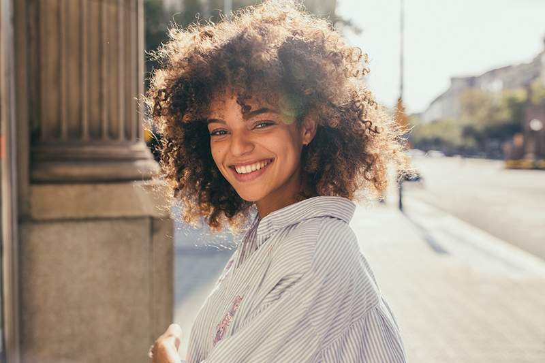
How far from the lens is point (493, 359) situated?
482cm

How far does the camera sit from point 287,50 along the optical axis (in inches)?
65.4

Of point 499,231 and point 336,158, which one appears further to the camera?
point 499,231

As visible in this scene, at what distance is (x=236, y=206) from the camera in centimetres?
224

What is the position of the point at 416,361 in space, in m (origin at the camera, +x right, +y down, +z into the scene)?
(1.08, 1.35, 4.74)

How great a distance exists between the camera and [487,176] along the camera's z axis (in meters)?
36.6

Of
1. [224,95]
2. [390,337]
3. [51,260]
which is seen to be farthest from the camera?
[51,260]

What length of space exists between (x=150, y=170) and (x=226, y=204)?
1704 mm

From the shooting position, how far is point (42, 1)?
3611 mm

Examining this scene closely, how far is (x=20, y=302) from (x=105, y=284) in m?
0.47

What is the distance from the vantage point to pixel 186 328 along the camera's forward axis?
5.50 metres

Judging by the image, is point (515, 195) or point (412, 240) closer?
point (412, 240)

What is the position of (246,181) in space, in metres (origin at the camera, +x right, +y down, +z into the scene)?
(-0.07, 0.00, 1.68)

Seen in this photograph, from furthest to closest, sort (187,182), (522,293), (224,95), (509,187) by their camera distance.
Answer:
(509,187) > (522,293) > (187,182) > (224,95)

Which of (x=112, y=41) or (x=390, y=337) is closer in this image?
(x=390, y=337)

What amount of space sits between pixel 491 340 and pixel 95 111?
368 centimetres

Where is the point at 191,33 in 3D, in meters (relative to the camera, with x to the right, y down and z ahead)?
(-0.25, -0.45, 1.93)

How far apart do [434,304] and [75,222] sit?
409 centimetres

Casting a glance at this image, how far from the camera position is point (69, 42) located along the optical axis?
3664 millimetres

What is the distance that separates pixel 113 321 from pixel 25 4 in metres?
1.89

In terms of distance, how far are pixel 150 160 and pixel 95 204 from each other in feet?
1.58

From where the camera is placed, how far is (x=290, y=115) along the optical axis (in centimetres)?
166

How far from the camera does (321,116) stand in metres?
1.74
